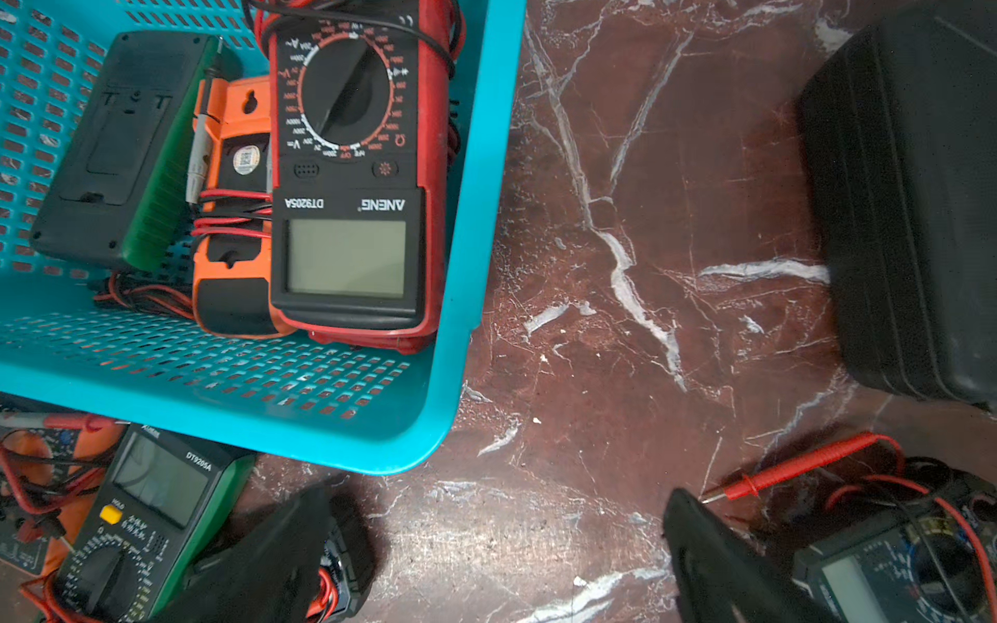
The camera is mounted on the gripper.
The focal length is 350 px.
Query: The teal basket at 334,405 and the orange multimeter at 233,310: which one is farther from the gripper's fingertips? Format: JSON
Result: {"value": "orange multimeter"}
Query: With respect to the gripper's fingertips, which is farther: the dark multimeter at 361,83 or the green-edged multimeter at 174,481? Format: JSON
Result: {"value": "green-edged multimeter"}
